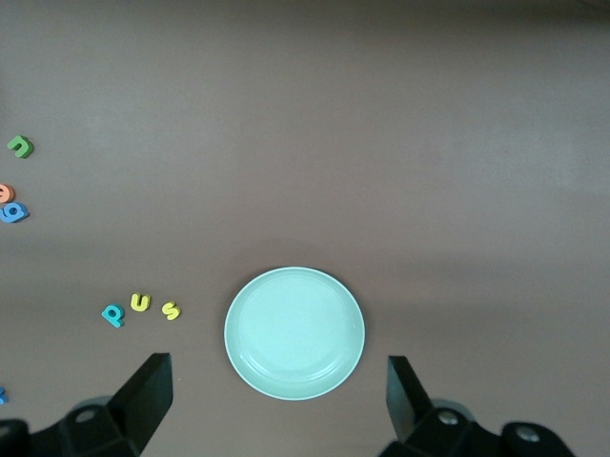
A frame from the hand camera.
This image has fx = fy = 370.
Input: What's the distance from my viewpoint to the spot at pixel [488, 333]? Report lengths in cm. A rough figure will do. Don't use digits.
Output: fifty-five centimetres
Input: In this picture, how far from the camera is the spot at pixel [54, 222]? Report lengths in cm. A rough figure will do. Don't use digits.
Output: fifty-two centimetres
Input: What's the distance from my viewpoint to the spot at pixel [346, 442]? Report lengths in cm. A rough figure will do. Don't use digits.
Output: fifty-seven centimetres
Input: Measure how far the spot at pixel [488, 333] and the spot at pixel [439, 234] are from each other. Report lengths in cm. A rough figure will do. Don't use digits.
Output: seventeen centimetres
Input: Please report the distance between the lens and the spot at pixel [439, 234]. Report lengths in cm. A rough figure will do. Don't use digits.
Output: fifty-three centimetres
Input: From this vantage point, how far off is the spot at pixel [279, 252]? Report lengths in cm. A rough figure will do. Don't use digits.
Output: fifty-three centimetres
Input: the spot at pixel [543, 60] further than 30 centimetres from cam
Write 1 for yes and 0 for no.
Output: 1
